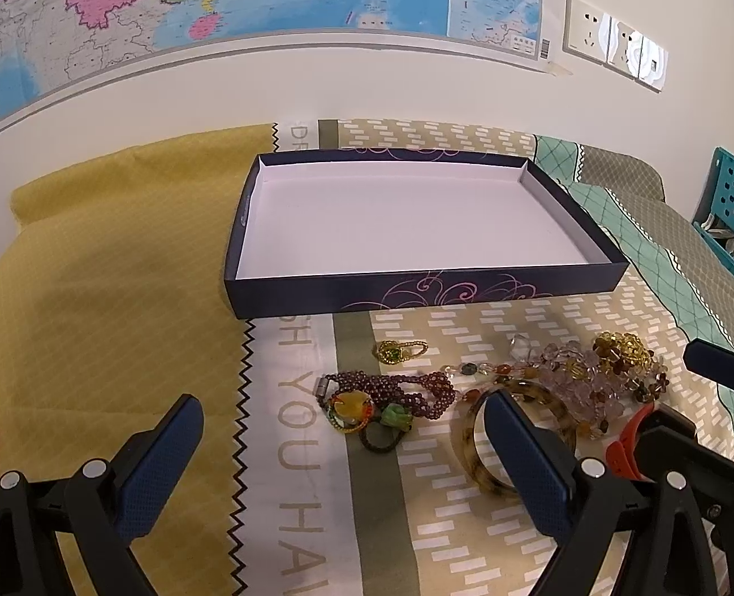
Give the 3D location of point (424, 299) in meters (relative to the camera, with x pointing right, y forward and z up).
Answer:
(0.036, 0.211, -0.001)

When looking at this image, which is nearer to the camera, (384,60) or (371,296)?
(371,296)

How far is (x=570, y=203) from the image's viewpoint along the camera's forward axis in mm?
287

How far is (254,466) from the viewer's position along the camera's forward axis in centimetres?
13.8

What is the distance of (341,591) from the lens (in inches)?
3.91

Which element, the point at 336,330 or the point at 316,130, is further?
the point at 316,130

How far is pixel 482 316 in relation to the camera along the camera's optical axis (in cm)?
21.4

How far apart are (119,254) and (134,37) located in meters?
0.268

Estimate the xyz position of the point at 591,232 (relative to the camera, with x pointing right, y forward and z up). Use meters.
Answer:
(0.204, 0.263, 0.059)

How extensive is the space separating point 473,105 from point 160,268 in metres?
0.400

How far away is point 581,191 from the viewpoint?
363mm

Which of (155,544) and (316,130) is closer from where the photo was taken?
(155,544)

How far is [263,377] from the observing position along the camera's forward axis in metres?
0.173

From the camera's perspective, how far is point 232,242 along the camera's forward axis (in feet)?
0.671

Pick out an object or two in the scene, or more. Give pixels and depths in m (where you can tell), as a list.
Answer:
- empty navy tray (426,296): 0.209 m
- patterned bedspread (386,559): 0.111 m
- purple bead bracelet (397,387)
- yellow cloth (86,333): 0.179 m
- small gold-green brooch (397,351): 0.191 m

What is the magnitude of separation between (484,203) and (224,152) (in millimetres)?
287

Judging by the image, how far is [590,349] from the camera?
19.6 centimetres

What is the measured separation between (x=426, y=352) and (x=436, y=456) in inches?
2.44
